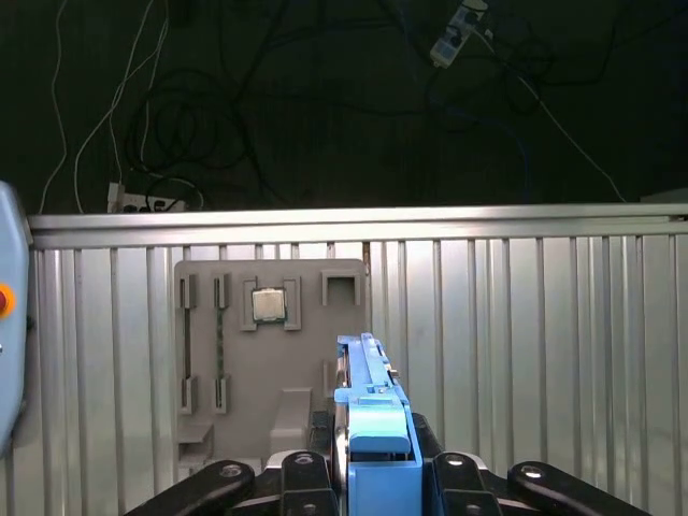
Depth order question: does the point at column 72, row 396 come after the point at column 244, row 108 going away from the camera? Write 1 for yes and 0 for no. 0
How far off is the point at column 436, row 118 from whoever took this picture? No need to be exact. Around 131 cm.
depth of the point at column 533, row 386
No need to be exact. Looks like 48 cm.
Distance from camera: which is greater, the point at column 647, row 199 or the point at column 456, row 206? Looks like the point at column 647, row 199.
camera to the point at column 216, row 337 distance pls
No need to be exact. Roughly 45 cm.
